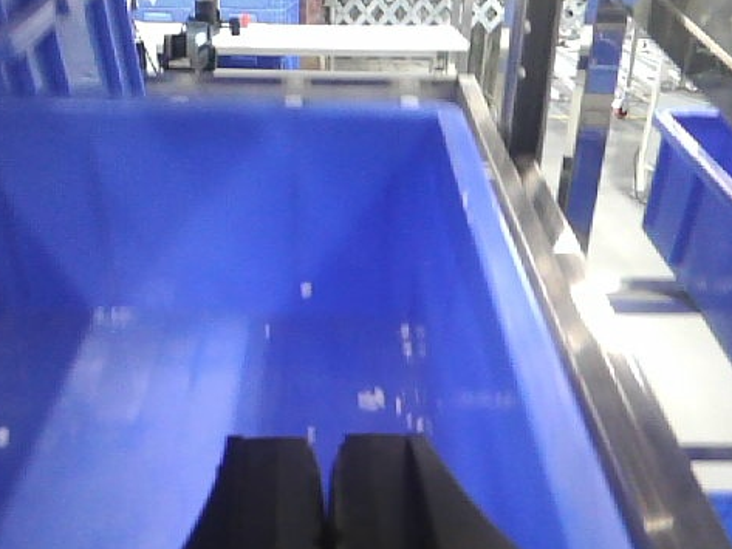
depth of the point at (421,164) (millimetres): 516
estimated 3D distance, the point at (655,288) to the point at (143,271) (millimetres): 734
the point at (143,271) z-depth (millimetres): 560
